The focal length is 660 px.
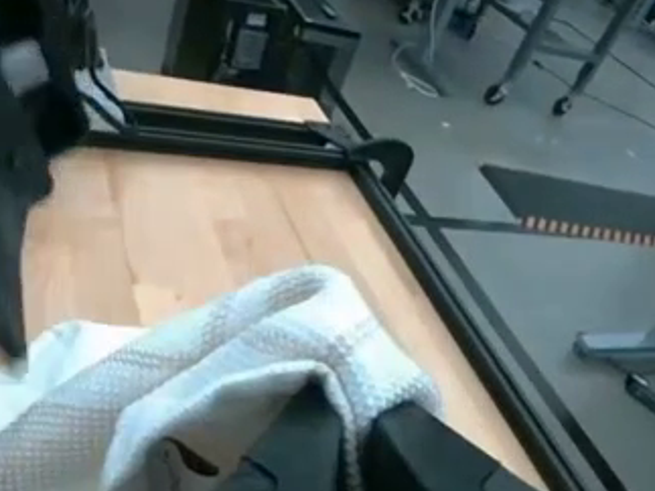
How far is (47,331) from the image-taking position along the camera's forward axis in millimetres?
445

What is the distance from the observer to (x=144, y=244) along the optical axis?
1.961ft

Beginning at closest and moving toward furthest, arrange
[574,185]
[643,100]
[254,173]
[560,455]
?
[560,455]
[254,173]
[574,185]
[643,100]

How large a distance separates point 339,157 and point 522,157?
9.735 feet

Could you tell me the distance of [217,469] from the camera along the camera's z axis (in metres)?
0.107

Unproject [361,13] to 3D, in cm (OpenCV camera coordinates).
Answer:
(23.1, -162.6, 474.5)

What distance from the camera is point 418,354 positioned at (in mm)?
611

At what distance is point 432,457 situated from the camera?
74mm

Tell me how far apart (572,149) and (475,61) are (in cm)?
107.3

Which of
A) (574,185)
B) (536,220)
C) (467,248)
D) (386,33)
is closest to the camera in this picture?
(467,248)

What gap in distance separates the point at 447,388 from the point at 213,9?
2.155 meters

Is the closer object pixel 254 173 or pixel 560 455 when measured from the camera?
pixel 560 455

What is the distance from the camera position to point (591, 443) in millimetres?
1978

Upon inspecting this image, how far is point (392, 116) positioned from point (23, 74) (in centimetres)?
337.8

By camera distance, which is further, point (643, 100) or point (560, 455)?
point (643, 100)

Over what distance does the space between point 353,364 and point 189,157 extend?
67.8cm

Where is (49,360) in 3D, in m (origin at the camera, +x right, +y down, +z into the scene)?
(-0.186, 0.077, 0.423)

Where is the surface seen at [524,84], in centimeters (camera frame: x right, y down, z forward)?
(132.7, -108.8, 461.8)

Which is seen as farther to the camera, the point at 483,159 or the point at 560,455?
the point at 483,159

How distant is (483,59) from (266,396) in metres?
4.952

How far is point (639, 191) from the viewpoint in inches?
148.56

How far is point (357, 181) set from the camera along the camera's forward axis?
32.53 inches

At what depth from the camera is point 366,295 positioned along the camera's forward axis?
65.5 cm
